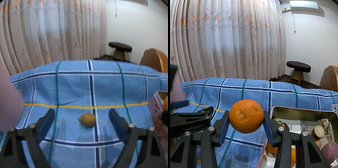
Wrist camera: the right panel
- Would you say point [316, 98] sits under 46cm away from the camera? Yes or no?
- Yes
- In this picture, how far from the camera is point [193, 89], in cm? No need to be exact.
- 28cm
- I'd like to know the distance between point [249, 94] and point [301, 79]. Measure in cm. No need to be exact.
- 191cm
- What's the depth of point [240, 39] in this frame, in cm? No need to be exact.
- 109cm
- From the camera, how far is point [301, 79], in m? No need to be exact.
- 1.75m
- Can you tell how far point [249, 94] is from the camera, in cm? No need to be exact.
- 24cm
